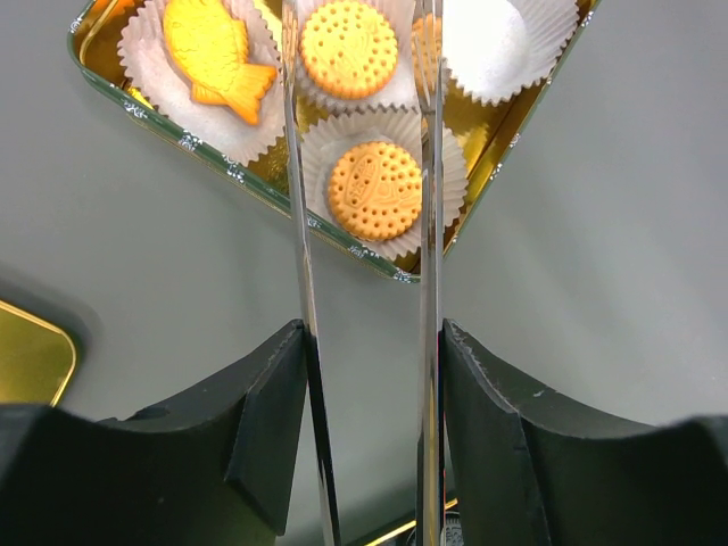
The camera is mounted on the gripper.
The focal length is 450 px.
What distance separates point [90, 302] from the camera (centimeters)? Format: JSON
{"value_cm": 21.5}
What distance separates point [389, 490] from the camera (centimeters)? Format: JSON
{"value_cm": 23.6}
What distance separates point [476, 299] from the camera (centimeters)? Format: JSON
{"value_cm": 24.2}
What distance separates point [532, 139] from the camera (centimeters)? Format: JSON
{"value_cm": 24.7}
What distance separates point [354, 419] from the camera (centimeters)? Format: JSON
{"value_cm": 23.3}
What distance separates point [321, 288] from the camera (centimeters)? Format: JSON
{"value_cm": 23.1}
